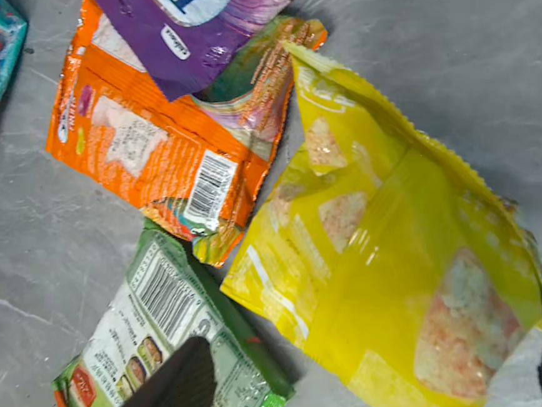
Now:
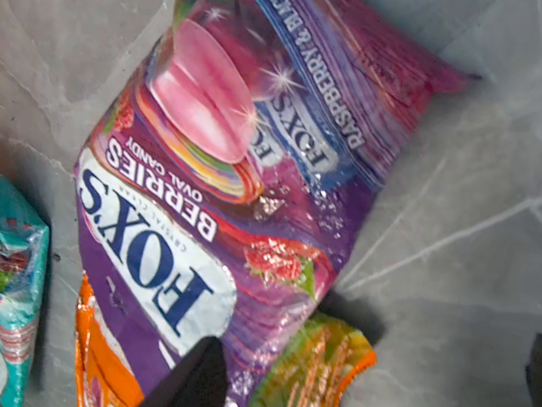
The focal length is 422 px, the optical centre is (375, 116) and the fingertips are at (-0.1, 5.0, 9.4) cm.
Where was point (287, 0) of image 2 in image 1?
out of view
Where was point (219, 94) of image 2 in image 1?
out of view
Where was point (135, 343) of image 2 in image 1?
[143, 30]
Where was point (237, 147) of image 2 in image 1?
out of view
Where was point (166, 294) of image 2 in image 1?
out of view
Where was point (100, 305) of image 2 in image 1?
[109, 18]
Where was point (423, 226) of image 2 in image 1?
out of view
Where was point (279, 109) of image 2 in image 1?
out of view
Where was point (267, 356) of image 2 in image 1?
[252, 24]
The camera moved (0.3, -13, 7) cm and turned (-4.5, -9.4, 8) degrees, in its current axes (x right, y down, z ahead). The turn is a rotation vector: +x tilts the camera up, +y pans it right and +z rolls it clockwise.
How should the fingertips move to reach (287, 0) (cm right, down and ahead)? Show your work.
Same point in image 1: out of view, so can't triangulate
Depth by eye ~ 13.2 cm
Right of the camera ~ -2.8 cm
Down from the camera ~ -3.4 cm
Offset = (right, down, depth) - fingertips = (-2.8, -3.4, 13.2) - (-0.1, 5.0, 9.4) = (-2.7, -8.4, 3.8) cm
Between the fingers? no
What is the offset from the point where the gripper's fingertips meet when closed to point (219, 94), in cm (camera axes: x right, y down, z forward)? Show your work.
Same point in image 1: out of view, so can't triangulate
Depth by eye ~ 13.3 cm
Right of the camera = (x - centre x) * depth / focal length = (219 - 375) * 13.3 / 422 = -4.9 cm
Down from the camera = (y - centre y) * depth / focal length = (94 - 116) * 13.3 / 422 = -0.7 cm
Offset = (right, down, depth) - fingertips = (-4.9, -0.7, 13.3) - (-0.1, 5.0, 9.4) = (-4.8, -5.7, 3.9) cm
Between the fingers? no
